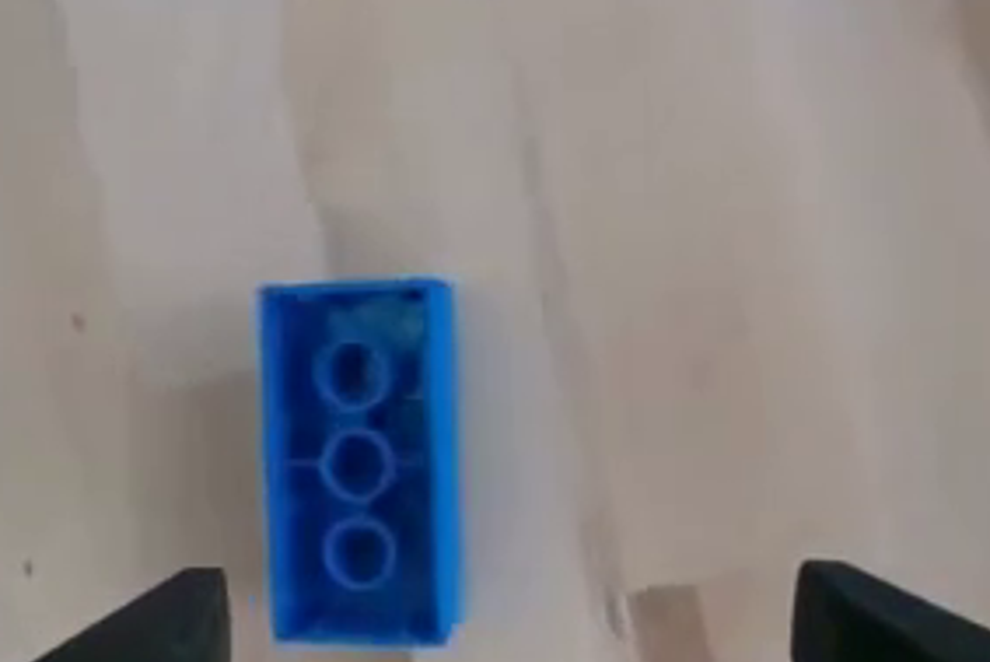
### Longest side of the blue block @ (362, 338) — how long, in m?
It's 0.06 meters long.

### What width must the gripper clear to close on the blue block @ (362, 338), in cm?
That'd be about 3 centimeters.

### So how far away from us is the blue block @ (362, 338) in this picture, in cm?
About 20 centimeters from the camera.

